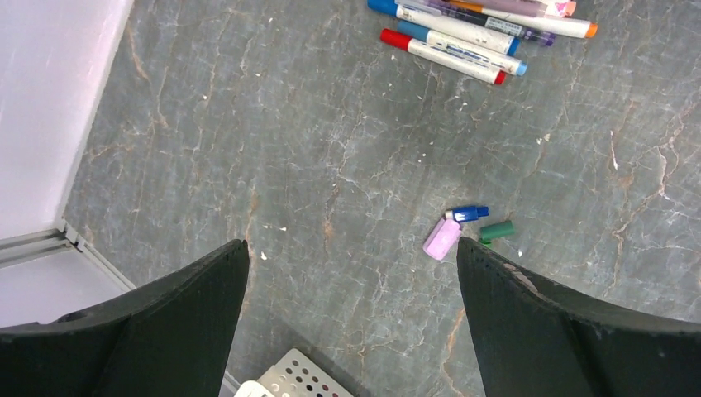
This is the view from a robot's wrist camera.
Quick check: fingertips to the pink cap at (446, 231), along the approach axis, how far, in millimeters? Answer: 113 mm
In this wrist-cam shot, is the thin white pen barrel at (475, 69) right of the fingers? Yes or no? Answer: yes
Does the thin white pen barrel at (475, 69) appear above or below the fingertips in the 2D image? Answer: above
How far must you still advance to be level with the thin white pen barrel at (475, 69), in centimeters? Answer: 20.9 cm
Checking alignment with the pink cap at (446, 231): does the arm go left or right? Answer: right
